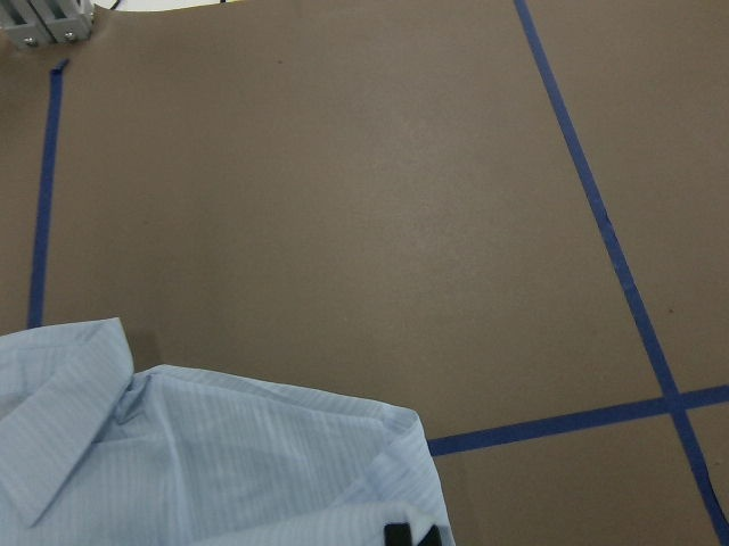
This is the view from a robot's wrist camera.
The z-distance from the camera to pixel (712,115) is 41.2 cm.
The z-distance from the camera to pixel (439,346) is 34.1 cm.
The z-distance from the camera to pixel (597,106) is 41.7 cm.
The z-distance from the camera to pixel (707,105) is 41.6 cm.
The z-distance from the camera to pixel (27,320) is 35.1 cm.
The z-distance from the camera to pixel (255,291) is 35.7 cm.
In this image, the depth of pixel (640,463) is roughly 31.0 cm.
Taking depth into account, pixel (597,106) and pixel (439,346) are 23.8 cm apart.
